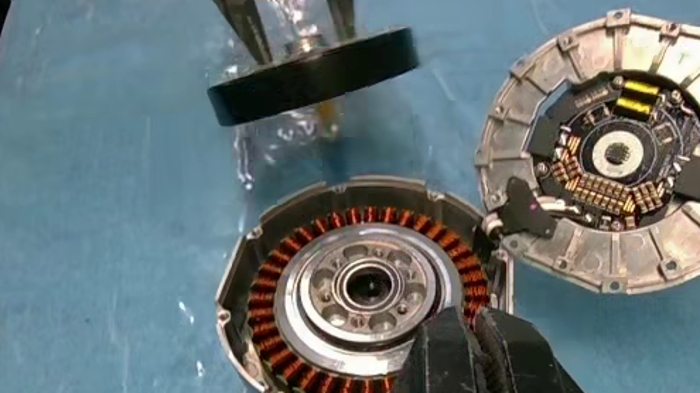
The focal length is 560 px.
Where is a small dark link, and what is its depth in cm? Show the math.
Pixel: (526, 209)
Edges: (502, 226), (538, 201)
Apparent span = √((538 − 502)² + (226 − 201)²) = 44 px
Physical span ≈ 1.4 cm
Distance = focal length × physical span / apparent span = 560 × 1.4 / 44 = 17.8 cm
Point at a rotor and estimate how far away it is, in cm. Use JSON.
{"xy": [316, 75], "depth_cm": 18.7}
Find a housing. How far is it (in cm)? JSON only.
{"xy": [358, 301], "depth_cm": 17.6}
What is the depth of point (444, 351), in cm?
7.9
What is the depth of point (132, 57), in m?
0.311
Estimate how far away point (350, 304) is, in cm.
17.4
